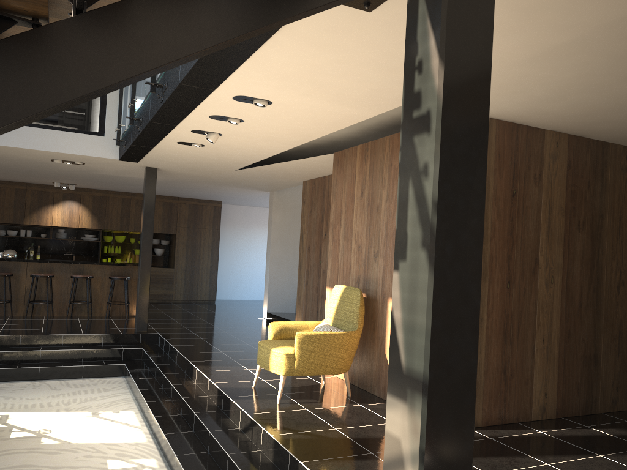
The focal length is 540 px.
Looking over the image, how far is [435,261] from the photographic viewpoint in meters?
1.40

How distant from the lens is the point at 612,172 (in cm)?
543

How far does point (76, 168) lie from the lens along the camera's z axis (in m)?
9.54

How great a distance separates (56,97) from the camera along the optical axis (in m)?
1.88

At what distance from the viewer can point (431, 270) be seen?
140 cm

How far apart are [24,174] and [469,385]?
37.1 feet

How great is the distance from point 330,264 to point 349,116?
7.28 ft

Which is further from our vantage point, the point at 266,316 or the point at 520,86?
the point at 266,316

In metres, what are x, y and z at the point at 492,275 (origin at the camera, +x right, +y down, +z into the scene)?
(1.57, 0.29, 4.76)

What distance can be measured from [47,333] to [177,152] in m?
3.48

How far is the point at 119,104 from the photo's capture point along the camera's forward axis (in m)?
7.53

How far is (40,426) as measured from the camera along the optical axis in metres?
5.69

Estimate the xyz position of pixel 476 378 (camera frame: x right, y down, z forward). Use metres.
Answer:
(0.44, 0.37, 1.46)

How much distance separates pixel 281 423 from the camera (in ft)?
14.8

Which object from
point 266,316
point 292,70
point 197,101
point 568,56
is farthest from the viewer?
point 266,316

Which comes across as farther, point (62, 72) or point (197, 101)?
point (197, 101)

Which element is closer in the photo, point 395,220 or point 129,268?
point 395,220

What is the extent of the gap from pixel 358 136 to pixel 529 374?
147 inches

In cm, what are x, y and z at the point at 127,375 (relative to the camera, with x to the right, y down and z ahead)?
(-266, 190, 774)

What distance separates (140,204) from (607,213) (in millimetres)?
10870

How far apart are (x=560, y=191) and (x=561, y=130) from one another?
1.86 ft

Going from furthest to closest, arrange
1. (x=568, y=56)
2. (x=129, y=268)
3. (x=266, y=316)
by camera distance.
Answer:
(x=266, y=316) > (x=129, y=268) > (x=568, y=56)

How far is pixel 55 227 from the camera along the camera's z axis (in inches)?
519
